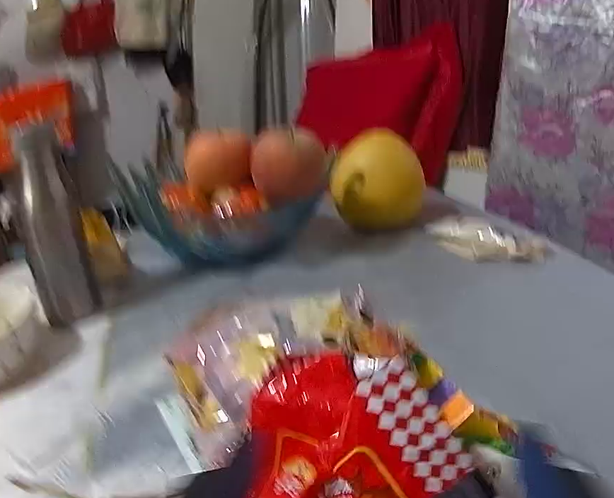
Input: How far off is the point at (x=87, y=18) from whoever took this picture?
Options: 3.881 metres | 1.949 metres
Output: 1.949 metres
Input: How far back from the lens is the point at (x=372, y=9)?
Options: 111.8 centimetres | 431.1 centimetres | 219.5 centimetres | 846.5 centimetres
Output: 111.8 centimetres
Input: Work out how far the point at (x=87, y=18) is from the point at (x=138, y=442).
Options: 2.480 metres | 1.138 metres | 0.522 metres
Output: 2.480 metres
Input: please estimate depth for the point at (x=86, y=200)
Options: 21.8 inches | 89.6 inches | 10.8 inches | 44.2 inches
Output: 89.6 inches
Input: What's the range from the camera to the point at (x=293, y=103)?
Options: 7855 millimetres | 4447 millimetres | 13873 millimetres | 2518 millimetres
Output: 2518 millimetres
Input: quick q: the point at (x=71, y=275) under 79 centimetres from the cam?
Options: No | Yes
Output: Yes
